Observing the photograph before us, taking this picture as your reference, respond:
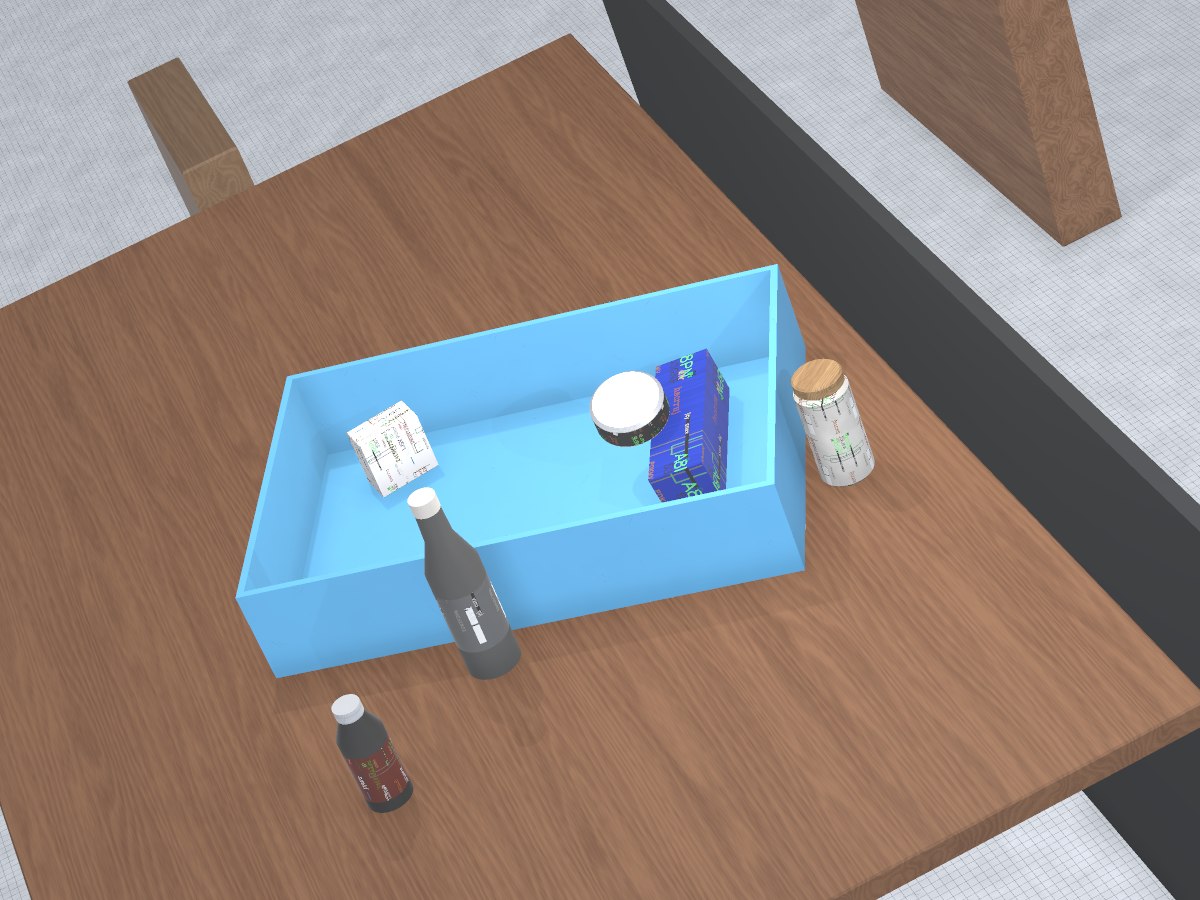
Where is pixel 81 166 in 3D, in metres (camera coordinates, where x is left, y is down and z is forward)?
(1.036, -0.566, 5.939)

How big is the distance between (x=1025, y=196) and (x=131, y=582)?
1.830 meters

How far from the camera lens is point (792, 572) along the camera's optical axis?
312.7 centimetres

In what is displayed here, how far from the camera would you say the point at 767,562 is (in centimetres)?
312.1

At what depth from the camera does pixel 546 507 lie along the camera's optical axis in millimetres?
3347

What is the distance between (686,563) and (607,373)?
0.408m

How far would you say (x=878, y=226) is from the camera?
3.372 m

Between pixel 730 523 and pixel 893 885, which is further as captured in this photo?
pixel 730 523

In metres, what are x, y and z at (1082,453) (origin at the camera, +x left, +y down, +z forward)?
(-0.493, 0.004, 3.035)

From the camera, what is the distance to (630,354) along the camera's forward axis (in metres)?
3.450

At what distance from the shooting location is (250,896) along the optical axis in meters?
2.996

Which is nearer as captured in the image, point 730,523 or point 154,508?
point 730,523

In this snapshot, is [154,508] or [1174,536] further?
[154,508]

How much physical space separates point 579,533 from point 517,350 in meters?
0.407

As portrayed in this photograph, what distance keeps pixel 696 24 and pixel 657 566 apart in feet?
8.680

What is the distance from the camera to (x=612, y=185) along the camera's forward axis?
3.853 m

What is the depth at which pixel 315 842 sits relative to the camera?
9.937 ft
